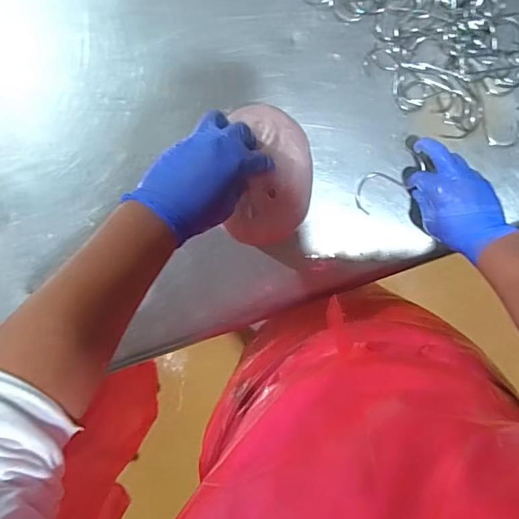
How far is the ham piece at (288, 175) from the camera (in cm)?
55.9
